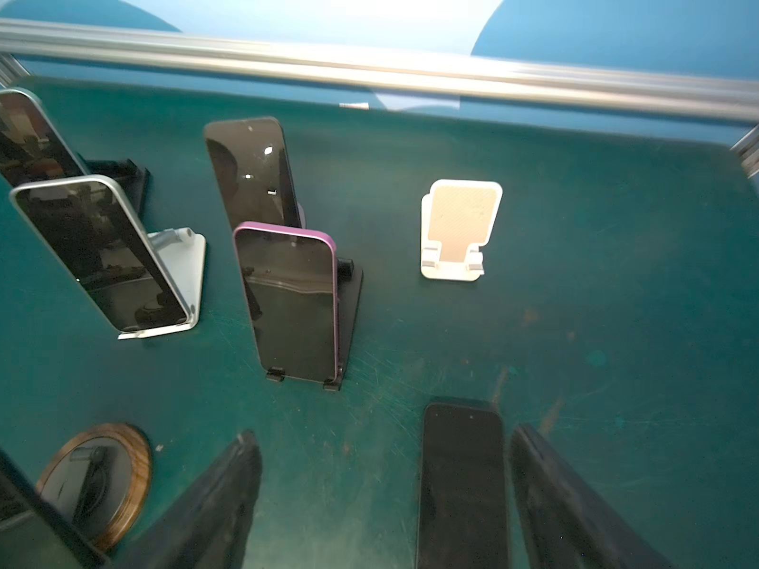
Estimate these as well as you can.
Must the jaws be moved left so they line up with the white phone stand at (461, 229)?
No

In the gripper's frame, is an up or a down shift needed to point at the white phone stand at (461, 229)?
down

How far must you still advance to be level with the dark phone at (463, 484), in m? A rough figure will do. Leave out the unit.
0.10

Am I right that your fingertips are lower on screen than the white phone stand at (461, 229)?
Yes

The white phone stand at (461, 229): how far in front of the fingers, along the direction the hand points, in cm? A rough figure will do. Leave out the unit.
24

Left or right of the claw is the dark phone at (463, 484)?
right

